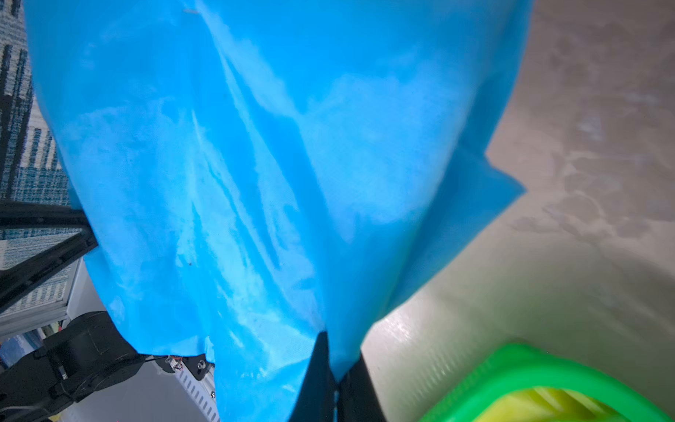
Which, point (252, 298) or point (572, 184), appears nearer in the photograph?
point (252, 298)

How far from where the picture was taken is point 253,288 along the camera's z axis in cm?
13.8

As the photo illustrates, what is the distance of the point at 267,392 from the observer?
149 millimetres

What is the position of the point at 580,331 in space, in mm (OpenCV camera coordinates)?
(217, 101, 224)

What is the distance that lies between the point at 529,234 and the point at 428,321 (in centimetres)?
12.9

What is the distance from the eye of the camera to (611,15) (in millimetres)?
203

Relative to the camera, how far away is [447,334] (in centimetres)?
26.7

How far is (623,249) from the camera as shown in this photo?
209mm

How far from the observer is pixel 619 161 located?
0.206 metres

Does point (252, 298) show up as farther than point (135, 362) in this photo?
No

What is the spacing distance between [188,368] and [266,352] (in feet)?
1.243

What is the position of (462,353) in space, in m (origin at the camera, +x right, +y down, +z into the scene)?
(0.131, 0.139, 0.263)

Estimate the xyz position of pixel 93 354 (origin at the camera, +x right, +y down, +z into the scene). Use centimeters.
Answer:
(-30.1, 16.5, 30.5)

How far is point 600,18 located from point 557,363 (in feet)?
0.870

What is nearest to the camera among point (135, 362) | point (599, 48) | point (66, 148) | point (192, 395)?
point (66, 148)

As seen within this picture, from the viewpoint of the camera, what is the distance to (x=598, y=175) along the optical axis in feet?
0.695

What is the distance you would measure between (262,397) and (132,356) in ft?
1.008

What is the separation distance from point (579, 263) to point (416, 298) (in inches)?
5.74

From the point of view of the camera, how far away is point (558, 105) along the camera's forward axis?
219 millimetres

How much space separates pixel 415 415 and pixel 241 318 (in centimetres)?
25.7

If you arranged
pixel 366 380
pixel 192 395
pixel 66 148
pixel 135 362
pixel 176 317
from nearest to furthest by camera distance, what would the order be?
pixel 366 380 → pixel 66 148 → pixel 176 317 → pixel 135 362 → pixel 192 395

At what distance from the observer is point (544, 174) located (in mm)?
226

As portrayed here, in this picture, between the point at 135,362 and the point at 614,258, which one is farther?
the point at 135,362
